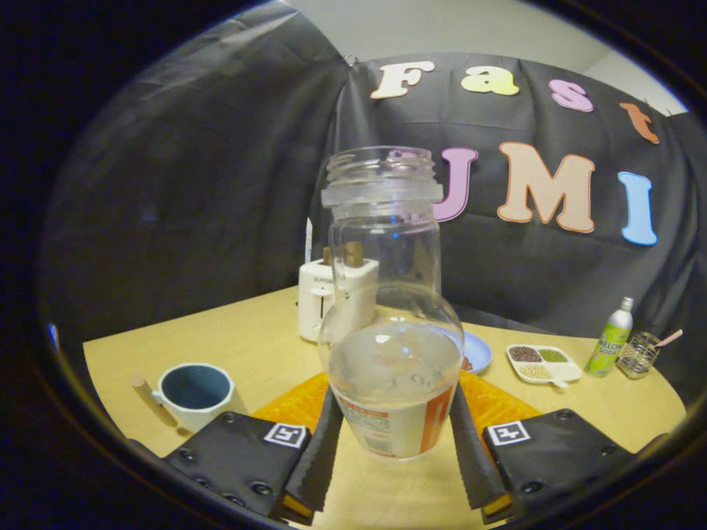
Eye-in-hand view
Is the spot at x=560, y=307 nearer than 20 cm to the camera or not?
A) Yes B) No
B
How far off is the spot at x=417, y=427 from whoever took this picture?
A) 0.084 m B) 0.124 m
A
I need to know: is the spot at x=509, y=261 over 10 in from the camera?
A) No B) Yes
B
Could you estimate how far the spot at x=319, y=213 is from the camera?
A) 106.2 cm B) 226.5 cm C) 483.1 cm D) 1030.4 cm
A
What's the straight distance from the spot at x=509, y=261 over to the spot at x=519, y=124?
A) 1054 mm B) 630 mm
B
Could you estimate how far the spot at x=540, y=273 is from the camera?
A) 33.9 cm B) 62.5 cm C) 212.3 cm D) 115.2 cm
B
